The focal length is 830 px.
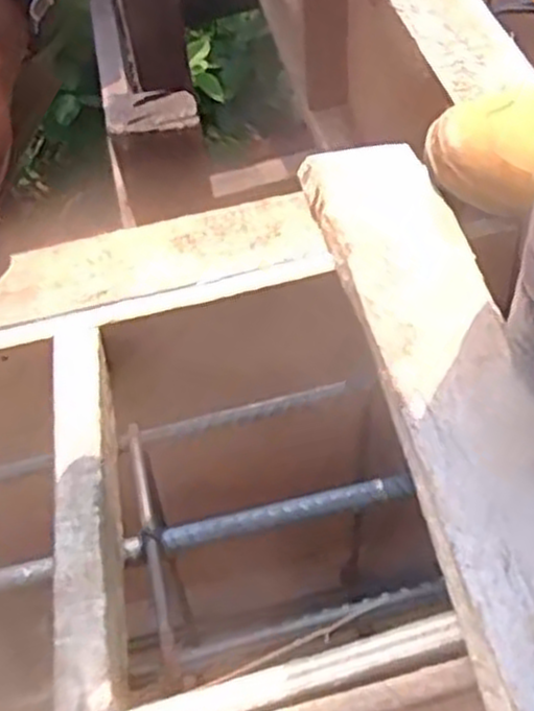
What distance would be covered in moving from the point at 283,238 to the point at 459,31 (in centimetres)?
24.2

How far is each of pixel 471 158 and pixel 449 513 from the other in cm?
20.5

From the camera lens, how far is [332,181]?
0.501 meters

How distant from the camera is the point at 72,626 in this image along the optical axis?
0.379 m

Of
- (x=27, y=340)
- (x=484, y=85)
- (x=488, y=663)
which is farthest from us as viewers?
(x=484, y=85)

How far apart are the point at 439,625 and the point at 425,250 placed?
19.1 centimetres

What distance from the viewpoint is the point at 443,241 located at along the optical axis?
0.463 m

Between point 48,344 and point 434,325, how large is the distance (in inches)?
8.42

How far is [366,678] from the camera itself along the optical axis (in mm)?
364

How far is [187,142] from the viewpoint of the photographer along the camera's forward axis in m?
0.580

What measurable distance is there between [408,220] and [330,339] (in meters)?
0.102

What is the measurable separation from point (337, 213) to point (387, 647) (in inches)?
9.18

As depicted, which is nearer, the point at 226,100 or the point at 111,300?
the point at 111,300

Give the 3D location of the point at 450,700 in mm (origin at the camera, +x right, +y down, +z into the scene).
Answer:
(72, 133, 356)

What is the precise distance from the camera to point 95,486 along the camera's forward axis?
420mm

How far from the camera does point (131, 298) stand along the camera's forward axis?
48.9cm

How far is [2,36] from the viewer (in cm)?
28.5

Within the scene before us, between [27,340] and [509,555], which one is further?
[27,340]

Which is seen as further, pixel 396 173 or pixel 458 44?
pixel 458 44

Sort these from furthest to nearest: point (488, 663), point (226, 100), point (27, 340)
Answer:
point (226, 100) > point (27, 340) > point (488, 663)

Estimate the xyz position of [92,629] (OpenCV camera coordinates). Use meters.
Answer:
(-0.075, 0.115, 0.378)

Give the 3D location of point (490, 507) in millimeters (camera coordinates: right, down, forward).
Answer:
(96, 64, 377)

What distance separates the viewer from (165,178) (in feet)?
1.904
